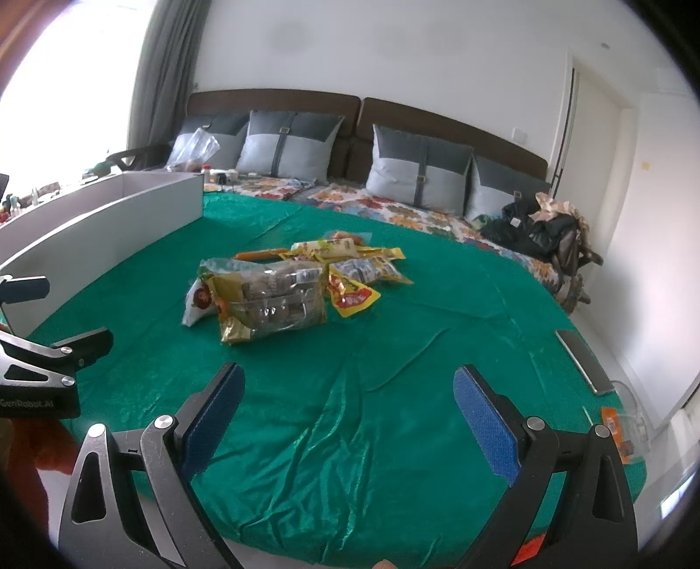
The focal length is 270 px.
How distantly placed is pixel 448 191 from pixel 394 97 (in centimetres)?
67.9

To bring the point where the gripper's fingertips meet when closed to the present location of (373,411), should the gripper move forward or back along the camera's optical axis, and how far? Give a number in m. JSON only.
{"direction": "forward", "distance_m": 0.093}

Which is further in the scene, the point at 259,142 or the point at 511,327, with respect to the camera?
the point at 259,142

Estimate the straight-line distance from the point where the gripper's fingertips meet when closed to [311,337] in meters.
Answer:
0.168

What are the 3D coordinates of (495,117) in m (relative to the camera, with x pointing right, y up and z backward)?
(0.951, 1.099, -1.263)

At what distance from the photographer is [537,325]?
1.311 feet

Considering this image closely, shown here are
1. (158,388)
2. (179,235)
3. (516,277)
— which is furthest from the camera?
(516,277)

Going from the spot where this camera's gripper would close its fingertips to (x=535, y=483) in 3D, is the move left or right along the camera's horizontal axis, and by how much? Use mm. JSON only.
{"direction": "right", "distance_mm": 44}

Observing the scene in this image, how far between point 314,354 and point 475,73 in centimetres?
189.9

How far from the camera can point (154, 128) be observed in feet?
4.309

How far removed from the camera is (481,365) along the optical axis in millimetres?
292

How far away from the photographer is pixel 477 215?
1328 mm

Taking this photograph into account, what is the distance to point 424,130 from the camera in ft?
4.371

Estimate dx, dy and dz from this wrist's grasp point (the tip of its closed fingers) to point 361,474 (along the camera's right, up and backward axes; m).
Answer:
(0.010, -0.102, -0.040)

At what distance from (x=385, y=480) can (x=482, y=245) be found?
3.531 ft

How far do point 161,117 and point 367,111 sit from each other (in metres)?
1.480

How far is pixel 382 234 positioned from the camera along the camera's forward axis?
622 millimetres

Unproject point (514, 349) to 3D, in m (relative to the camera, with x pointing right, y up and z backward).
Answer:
(0.245, -0.086, -0.331)

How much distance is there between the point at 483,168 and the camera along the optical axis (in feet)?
4.232

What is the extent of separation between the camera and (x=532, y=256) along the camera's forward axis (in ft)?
3.549

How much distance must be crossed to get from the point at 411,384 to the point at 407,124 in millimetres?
1537

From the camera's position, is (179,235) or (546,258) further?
(546,258)

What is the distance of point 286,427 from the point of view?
0.195 m

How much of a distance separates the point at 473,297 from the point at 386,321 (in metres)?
0.200

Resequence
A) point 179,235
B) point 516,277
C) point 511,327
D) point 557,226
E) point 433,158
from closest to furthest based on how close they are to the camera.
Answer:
point 511,327, point 179,235, point 516,277, point 557,226, point 433,158

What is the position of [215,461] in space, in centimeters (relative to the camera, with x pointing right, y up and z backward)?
(-9.7, -12.7, -15.2)
